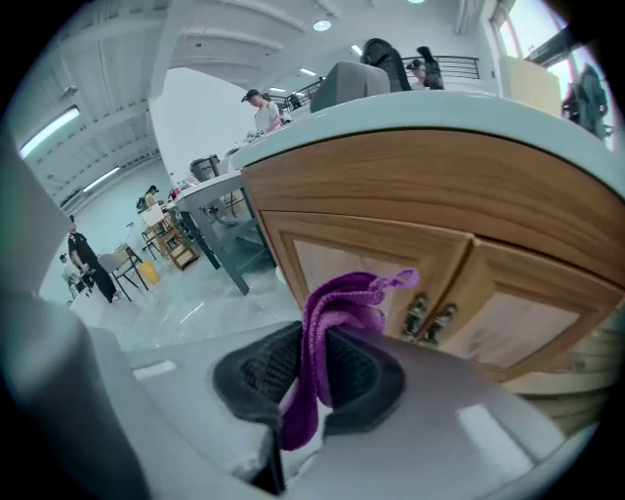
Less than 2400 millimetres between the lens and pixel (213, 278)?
Yes

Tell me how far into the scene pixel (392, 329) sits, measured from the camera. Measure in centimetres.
22.4 centimetres

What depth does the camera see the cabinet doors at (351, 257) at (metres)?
0.192 metres

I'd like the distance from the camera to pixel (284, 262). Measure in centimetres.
30.5 centimetres

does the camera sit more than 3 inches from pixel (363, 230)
Yes

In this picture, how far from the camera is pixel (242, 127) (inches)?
111.8 inches

